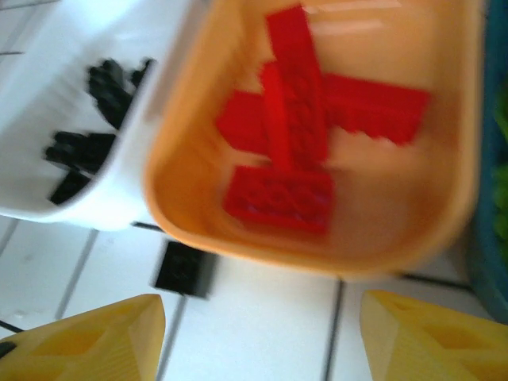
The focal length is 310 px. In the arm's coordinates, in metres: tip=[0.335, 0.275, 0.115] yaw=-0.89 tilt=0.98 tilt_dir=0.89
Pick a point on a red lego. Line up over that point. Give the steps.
Red lego: at (268, 196)
Where the gripper would land: (314, 332)
Error right in the picture: about -0.016 m
Error up in the picture: about 0.077 m
Picture right, in the arm's axes = (cos(yaw), sin(yaw)) = (cos(-0.89), sin(-0.89)) = (0.629, -0.777)
Picture up, in the arm's axes = (-sin(yaw), cos(yaw)) = (0.777, 0.629)
Move = error right * picture right + error up * picture up = -0.016 * (0.629, -0.777) + 0.077 * (0.777, 0.629) = (0.050, 0.061) m
Goal = tip + move = (0.335, 0.275) + (0.050, 0.061) = (0.385, 0.336) m
Length of the move = sqrt(0.050^2 + 0.061^2) = 0.079 m
Lined up before moving (within 0.02 m)? 0.079 >= 0.02, so no
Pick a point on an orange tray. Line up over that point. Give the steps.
Orange tray: at (406, 198)
Where the gripper would land: (314, 332)
Error right in the picture: about 0.064 m
Error up in the picture: about 0.071 m
Picture right, in the arm's axes = (cos(yaw), sin(yaw)) = (cos(-0.89), sin(-0.89)) = (0.629, -0.777)
Picture up, in the arm's axes = (-sin(yaw), cos(yaw)) = (0.777, 0.629)
Move = error right * picture right + error up * picture up = 0.064 * (0.629, -0.777) + 0.071 * (0.777, 0.629) = (0.095, -0.005) m
Goal = tip + move = (0.335, 0.275) + (0.095, -0.005) = (0.430, 0.270) m
Length of the move = sqrt(0.095^2 + (-0.005)^2) = 0.095 m
Lined up before moving (within 0.02 m)? 0.095 >= 0.02, so no
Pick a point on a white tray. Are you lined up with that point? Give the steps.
White tray: at (44, 99)
Where the gripper would land: (314, 332)
Error right in the picture: about -0.222 m
Error up in the picture: about 0.204 m
Picture right, in the arm's axes = (cos(yaw), sin(yaw)) = (cos(-0.89), sin(-0.89)) = (0.629, -0.777)
Picture up, in the arm's axes = (-sin(yaw), cos(yaw)) = (0.777, 0.629)
Move = error right * picture right + error up * picture up = -0.222 * (0.629, -0.777) + 0.204 * (0.777, 0.629) = (0.019, 0.301) m
Goal = tip + move = (0.335, 0.275) + (0.019, 0.301) = (0.354, 0.576) m
Length of the move = sqrt(0.019^2 + 0.301^2) = 0.302 m
Lined up (within 0.02 m)? 0.302 >= 0.02, so no
